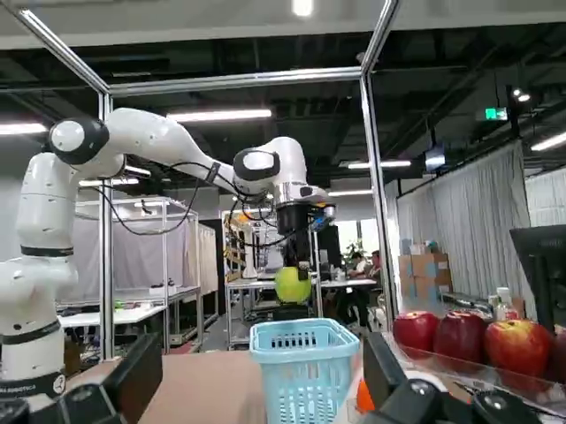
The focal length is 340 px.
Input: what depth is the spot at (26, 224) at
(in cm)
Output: 64.3 centimeters.
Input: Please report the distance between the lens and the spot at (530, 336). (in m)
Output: 0.399 meters.
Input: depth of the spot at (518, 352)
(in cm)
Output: 39.6 centimeters.
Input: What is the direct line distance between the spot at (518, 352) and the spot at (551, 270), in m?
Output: 0.746 meters.
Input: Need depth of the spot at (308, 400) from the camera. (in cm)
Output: 65.5 centimeters.
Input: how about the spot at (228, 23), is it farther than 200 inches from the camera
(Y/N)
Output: N.
